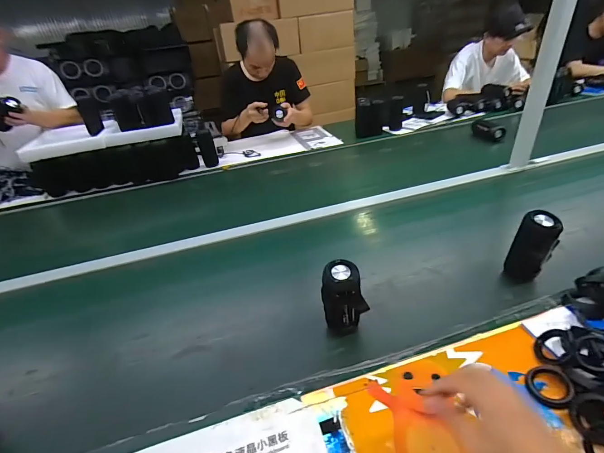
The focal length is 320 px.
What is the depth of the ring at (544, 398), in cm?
48.8
